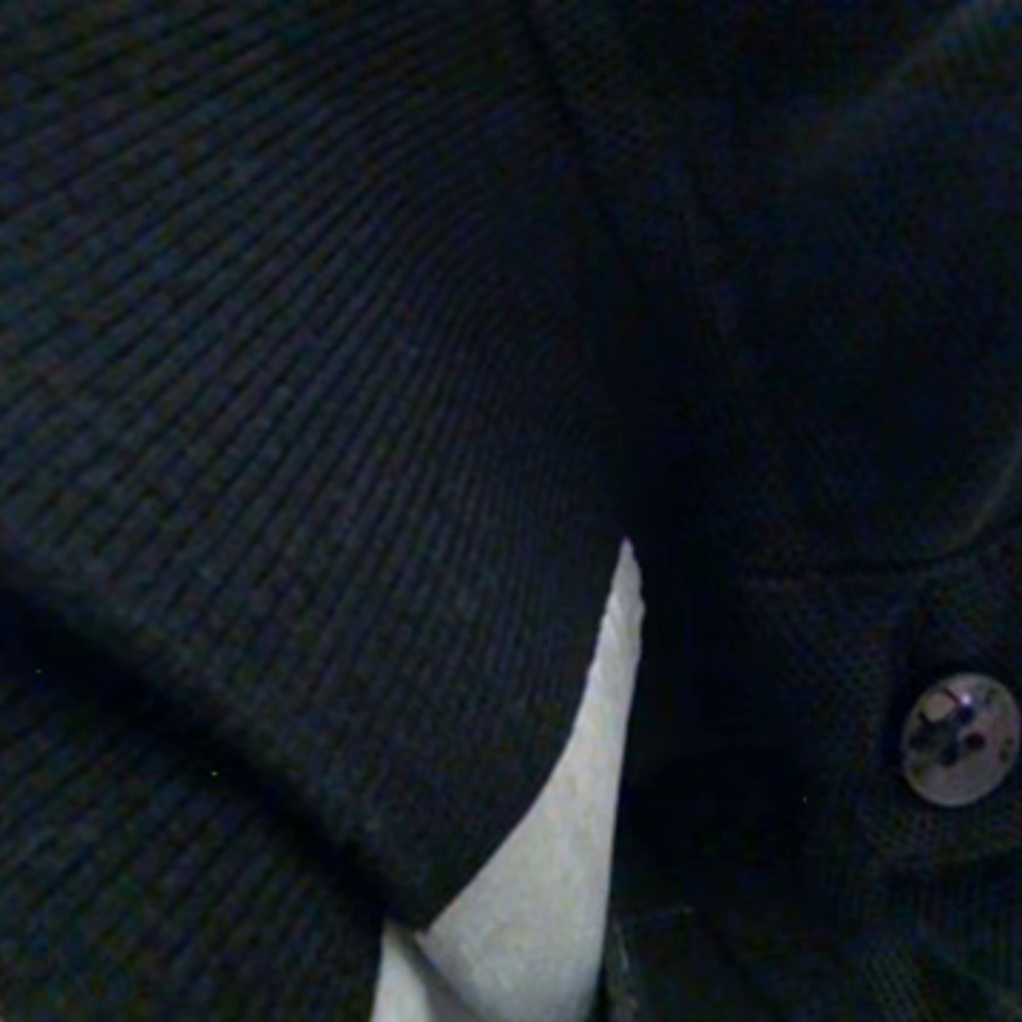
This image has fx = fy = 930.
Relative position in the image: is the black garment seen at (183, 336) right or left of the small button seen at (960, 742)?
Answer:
left
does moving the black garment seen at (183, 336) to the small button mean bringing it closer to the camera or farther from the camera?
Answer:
farther
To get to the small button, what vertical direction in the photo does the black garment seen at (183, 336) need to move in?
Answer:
down
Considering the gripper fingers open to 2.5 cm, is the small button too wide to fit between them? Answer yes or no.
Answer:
no
